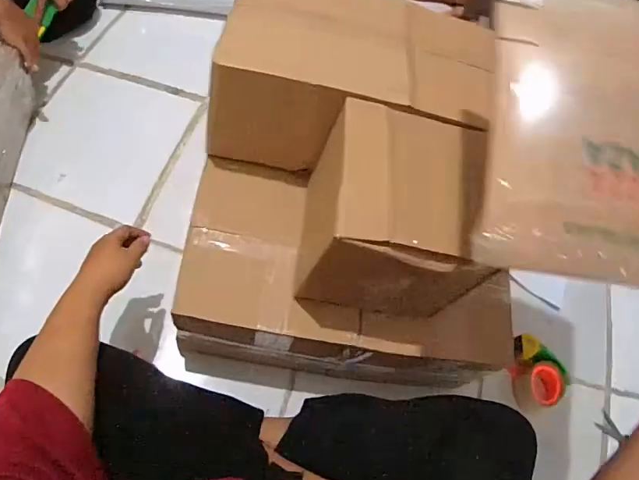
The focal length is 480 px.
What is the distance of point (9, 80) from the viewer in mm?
635

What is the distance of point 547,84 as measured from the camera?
36.7 centimetres

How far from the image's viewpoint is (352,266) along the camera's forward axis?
1.670 ft

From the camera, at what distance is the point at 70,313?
16.12 inches

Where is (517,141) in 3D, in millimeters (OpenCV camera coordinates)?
(163, -82, 366)

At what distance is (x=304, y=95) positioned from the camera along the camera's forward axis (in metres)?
0.521

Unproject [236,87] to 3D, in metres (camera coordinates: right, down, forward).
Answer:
(-0.092, -0.169, 0.508)

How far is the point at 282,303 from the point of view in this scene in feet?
1.815

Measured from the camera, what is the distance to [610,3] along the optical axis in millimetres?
362

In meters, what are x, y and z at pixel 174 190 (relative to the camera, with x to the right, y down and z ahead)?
(-0.242, -0.084, 0.777)

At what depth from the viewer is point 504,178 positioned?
36.5cm

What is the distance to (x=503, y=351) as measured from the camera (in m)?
0.617
